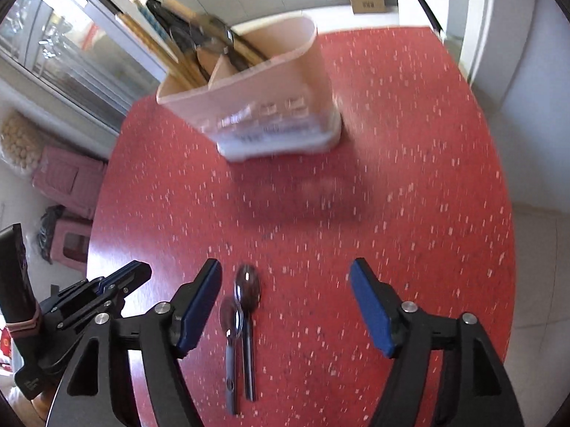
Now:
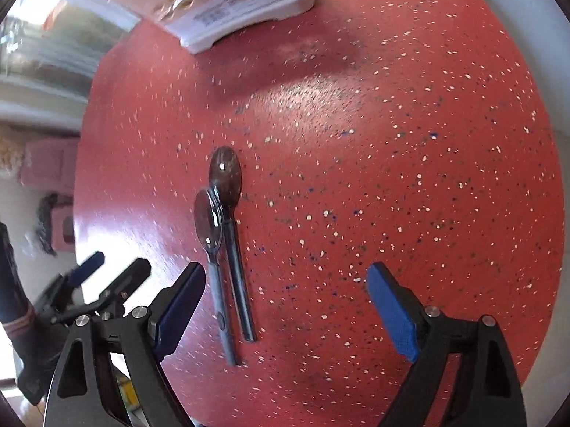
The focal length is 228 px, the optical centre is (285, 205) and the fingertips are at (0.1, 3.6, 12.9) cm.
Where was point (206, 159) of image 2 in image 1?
[233, 269]
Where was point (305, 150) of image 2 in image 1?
[311, 285]
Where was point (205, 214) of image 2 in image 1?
[229, 313]
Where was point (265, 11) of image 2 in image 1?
[297, 145]
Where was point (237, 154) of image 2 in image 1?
[259, 274]
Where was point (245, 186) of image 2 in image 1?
[263, 299]
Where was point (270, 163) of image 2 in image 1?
[284, 287]
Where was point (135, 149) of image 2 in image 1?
[166, 230]
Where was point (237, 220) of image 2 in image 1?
[254, 320]
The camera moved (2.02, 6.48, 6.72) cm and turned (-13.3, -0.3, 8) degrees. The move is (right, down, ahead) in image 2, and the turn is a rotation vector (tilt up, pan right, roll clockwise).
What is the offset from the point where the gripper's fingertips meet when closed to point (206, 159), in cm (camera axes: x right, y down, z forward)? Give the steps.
Match in image 1: (233, 269)
Lens distortion: too large to triangulate
Estimated depth ≈ 19.7 cm
Right of the camera ≈ -7.3 cm
Down from the camera ≈ -4.2 cm
Offset = (right, down, depth) − fingertips = (-7.3, -4.2, 19.7) − (0.1, 3.6, 12.9) = (-7.4, -7.8, 6.8) cm
If I closed now, would that point be between the fingertips? no
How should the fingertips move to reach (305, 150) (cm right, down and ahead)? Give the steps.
Match in image 1: (311, 285)
Lens distortion: too large to triangulate
Estimated depth ≈ 16.5 cm
Right of the camera = (x − centre x) × depth / focal length = (305 − 285) × 16.5 / 228 = 1.4 cm
Down from the camera = (y − centre y) × depth / focal length = (150 − 205) × 16.5 / 228 = -4.0 cm
Offset = (right, down, depth) − fingertips = (1.4, -4.0, 16.5) − (0.1, 3.6, 12.9) = (1.3, -7.6, 3.6) cm
If I closed now, would that point be between the fingertips? no
